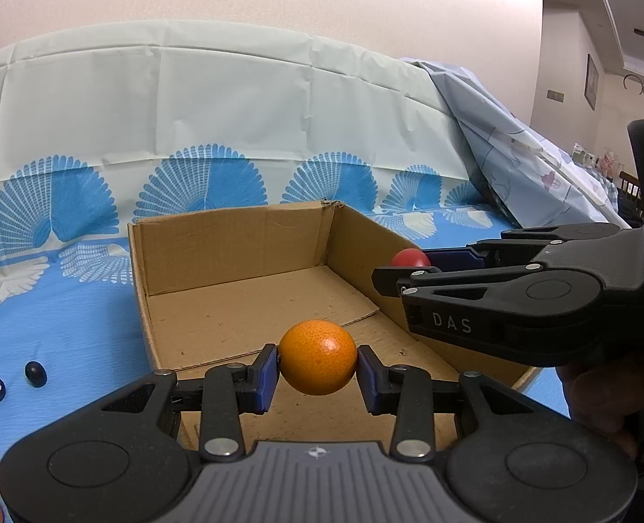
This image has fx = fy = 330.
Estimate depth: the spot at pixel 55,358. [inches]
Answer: 10.6
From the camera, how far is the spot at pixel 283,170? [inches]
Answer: 26.0
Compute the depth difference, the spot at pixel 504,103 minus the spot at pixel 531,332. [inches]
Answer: 49.7
